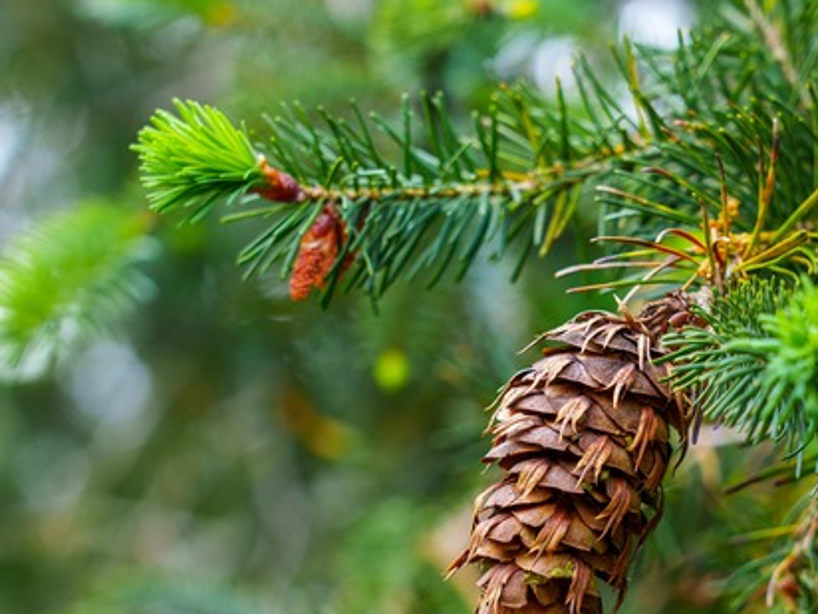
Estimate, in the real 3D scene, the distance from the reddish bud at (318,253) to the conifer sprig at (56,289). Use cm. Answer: Looks like 11.6cm.
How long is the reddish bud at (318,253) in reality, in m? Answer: About 0.017m, I think.
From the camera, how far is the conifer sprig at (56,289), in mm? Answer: It's 337mm away.
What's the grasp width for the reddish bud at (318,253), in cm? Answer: Just about 0.9cm.
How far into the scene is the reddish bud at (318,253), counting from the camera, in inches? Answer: The camera is 9.8in from the reddish bud at (318,253).
